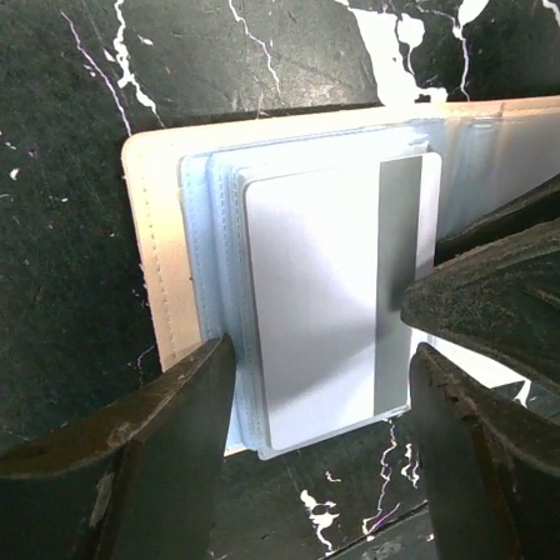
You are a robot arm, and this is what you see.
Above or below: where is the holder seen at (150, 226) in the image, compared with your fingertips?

Above.

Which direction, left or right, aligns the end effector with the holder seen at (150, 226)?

Left.

